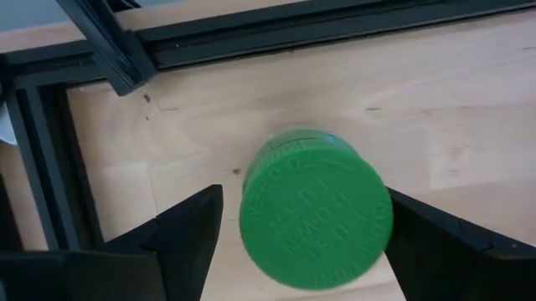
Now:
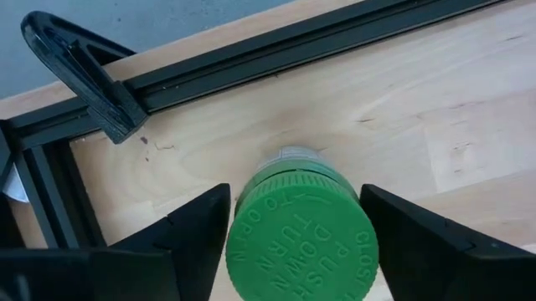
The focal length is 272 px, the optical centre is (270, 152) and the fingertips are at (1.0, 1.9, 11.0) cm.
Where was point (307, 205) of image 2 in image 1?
[329, 170]
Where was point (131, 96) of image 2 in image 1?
[142, 49]
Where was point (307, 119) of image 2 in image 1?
[316, 100]
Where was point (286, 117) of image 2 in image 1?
[296, 95]
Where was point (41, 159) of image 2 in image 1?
[35, 101]
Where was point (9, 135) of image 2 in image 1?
[3, 71]
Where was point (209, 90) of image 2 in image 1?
[223, 55]
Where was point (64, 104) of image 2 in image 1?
[65, 46]
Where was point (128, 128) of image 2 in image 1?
[135, 81]
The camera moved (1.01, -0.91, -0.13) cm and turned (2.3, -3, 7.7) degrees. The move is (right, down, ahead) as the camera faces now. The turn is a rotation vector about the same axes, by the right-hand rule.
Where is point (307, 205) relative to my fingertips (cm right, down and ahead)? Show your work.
Match in image 1: (329, 170)
Lens distortion: small
Without the rotation = (329, 170) rotated by (-2.3, 3, -7.7) degrees = (347, 172)
Parallax in x = 347 − 307 = 40 px
Pixels from centre = 347 − 270 = 77 px
Depth = (focal length × move right − pixels from centre × move ahead) / parallax = (272 × 1.01 − 77 × (-0.13)) / 40 = (274.72 − (-10.01)) / 40 = 284.73 / 40 = 7.1 cm
Right of the camera = (x − centre x) × depth / focal length = (307 − 270) × 7.1 / 272 = 1.0 cm
Down from the camera = (y − centre y) × depth / focal length = (205 − 152) × 7.1 / 272 = 1.4 cm
From the fingertips = (right, down, depth) − fingertips = (1.0, 1.4, 7.1) − (1.0, 1.9, 11.0) = (0.0, -0.5, -3.9) cm
Between the fingers? maybe
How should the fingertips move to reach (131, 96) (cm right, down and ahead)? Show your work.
Match in image 1: (142, 49)
Lens distortion: small
Without the rotation = (142, 49) rotated by (-2.3, 3, -7.7) degrees = (149, 80)
Parallax in x = 149 − 131 = 18 px
Pixels from centre = 149 − 270 = -121 px
Depth = (focal length × move right − pixels from centre × move ahead) / parallax = (272 × 1.01 − (-121) × (-0.13)) / 18 = (274.72 − 15.73) / 18 = 258.99 / 18 = 14.4 cm
Right of the camera = (x − centre x) × depth / focal length = (131 − 270) × 14.4 / 272 = -7.4 cm
Down from the camera = (y − centre y) × depth / focal length = (96 − 152) × 14.4 / 272 = -3.0 cm
From the fingertips = (right, down, depth) − fingertips = (-7.4, -3.0, 14.4) − (1.0, 1.9, 11.0) = (-8.4, -4.9, 3.4) cm
Between the fingers? no
